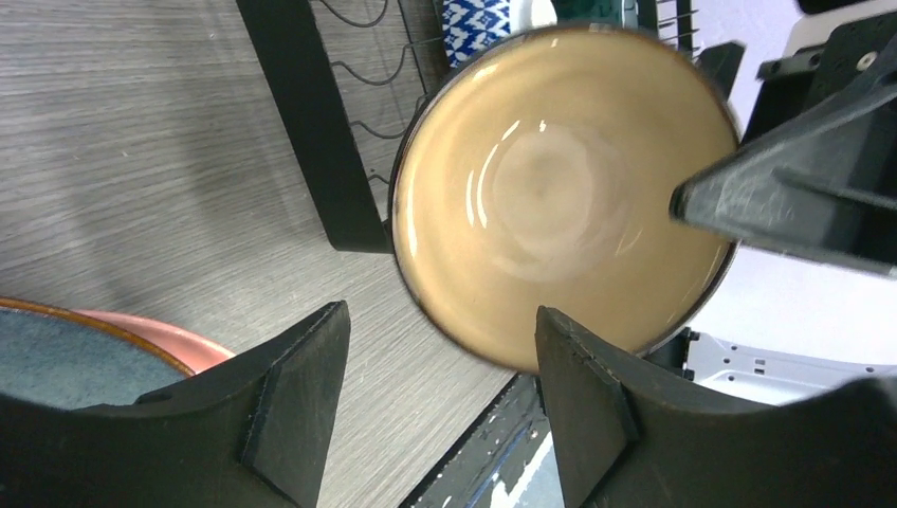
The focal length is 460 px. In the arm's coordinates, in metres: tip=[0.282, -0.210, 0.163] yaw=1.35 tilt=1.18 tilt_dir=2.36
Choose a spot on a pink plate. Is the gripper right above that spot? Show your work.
Pink plate: pixel (191, 348)
Where the gripper would land: (218, 294)
Offset right in the image ≈ -0.036 m
Offset up in the image ≈ -0.017 m
Image right, in the arm's axes = (cos(yaw), sin(yaw)) = (cos(1.35), sin(1.35)) = (0.219, 0.976)
Image up, in the arm's axes = (-sin(yaw), cos(yaw)) = (-0.976, 0.219)
Move = offset right · image right + offset up · image up = -0.036 · (0.219, 0.976) + (-0.017) · (-0.976, 0.219) = (0.009, -0.039) m
Goal = tip + move = (0.282, -0.210) + (0.009, -0.039) = (0.291, -0.249) m
Distance to move = √(0.009² + (-0.039)²) = 0.040 m
Lined up (within 0.02 m)? 0.040 ≥ 0.02, so no
